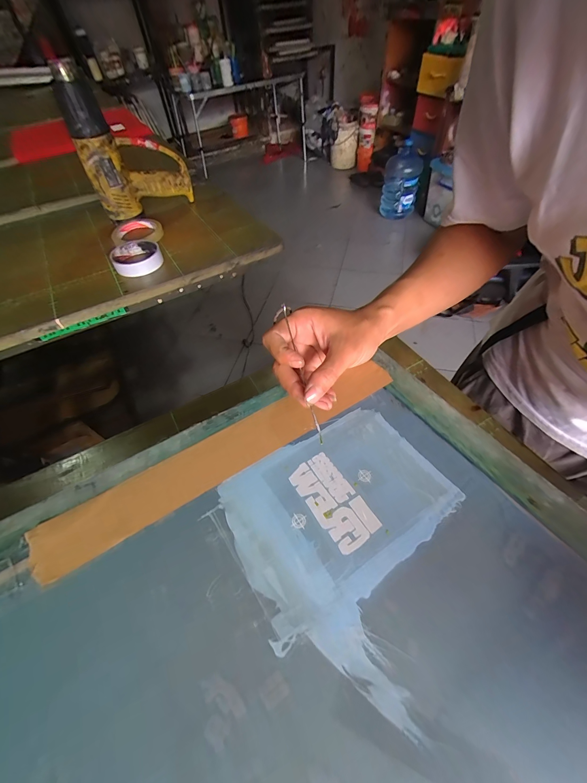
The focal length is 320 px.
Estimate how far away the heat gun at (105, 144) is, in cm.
61.3
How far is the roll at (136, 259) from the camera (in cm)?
55.8
